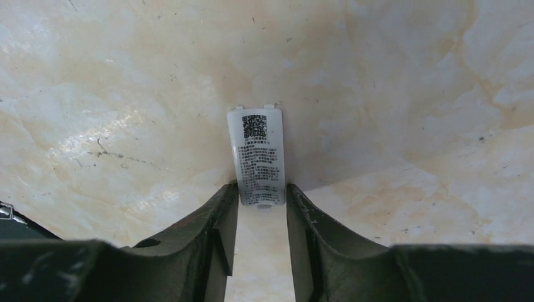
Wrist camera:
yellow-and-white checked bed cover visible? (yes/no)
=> No
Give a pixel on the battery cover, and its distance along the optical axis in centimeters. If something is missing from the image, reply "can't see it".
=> [255, 145], 12.9 cm
